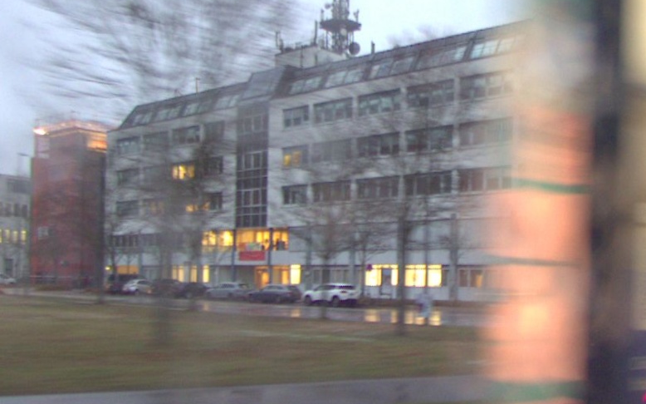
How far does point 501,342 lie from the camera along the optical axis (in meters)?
4.19

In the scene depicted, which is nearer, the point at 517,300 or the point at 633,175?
the point at 633,175

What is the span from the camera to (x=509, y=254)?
4.07 m

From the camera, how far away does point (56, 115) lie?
52.2 ft

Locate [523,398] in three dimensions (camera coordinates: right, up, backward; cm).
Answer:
(107, -100, -424)

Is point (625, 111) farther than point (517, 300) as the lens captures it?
No

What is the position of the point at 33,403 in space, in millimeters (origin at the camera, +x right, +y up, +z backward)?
(-2898, -1948, -8250)

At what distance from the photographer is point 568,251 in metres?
4.08

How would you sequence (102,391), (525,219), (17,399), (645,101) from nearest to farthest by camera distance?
1. (645,101)
2. (525,219)
3. (17,399)
4. (102,391)

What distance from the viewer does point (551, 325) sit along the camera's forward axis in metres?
4.10

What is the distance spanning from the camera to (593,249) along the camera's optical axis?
13.1ft

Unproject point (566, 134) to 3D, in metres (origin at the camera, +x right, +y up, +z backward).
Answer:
(1.22, 0.32, -4.13)

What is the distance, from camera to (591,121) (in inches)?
159

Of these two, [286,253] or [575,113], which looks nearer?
[575,113]

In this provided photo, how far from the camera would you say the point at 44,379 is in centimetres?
977

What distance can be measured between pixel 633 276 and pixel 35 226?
5157cm

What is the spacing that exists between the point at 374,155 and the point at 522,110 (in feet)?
64.1

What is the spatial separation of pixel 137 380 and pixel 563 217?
713 centimetres

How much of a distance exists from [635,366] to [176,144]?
1458cm

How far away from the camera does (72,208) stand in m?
44.6

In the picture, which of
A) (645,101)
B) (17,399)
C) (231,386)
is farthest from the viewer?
(231,386)

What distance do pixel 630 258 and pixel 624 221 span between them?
0.19m

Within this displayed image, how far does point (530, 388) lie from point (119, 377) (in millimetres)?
7122
